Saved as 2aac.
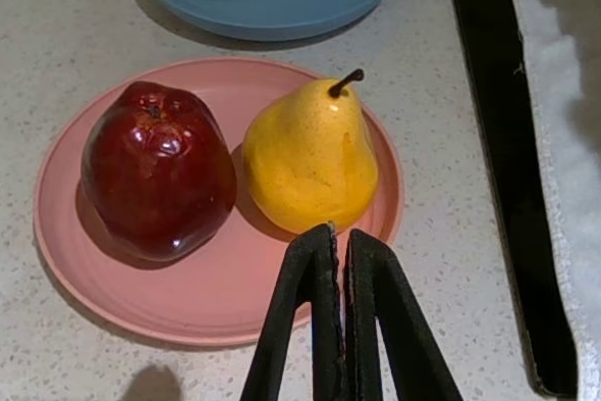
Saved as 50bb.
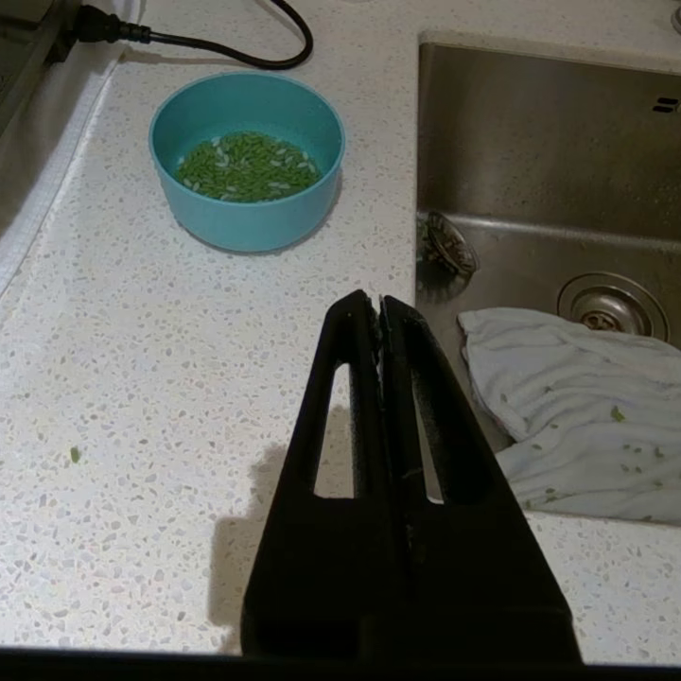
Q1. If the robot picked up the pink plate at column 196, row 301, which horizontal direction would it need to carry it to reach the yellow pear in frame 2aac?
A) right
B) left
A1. A) right

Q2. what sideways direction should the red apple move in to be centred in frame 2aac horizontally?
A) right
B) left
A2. A) right

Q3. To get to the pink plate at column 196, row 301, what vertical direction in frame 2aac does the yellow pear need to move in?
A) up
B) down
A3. B) down

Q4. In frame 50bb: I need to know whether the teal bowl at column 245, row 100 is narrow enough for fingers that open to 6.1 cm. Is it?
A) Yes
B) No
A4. B) No

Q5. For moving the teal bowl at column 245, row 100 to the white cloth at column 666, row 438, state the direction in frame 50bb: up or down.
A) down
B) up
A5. A) down

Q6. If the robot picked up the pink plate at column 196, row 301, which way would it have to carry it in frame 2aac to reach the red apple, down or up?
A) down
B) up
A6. B) up

